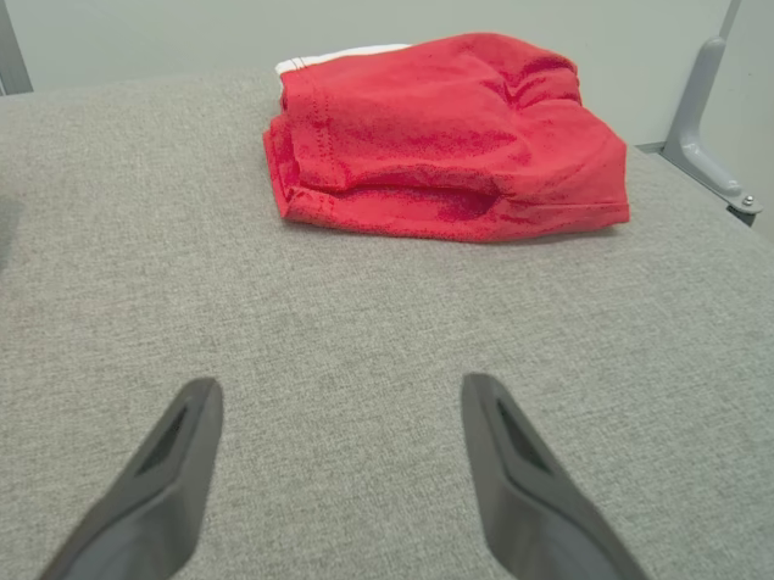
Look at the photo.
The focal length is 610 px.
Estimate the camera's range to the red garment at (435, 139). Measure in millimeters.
approximately 271 mm
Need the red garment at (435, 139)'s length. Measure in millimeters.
approximately 164 mm
